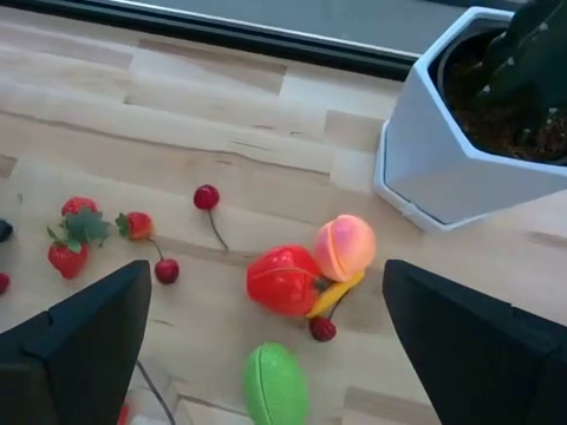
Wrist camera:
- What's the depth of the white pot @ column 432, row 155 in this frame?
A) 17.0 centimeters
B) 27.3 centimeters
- B
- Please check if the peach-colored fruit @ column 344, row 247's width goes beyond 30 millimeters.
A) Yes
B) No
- A
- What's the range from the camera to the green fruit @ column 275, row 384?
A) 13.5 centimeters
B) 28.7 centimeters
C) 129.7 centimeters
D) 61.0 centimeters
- B
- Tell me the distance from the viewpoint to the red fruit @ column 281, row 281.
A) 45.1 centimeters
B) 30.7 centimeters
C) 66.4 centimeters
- B
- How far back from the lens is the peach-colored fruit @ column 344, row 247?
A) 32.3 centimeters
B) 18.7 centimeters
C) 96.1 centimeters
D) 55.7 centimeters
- A
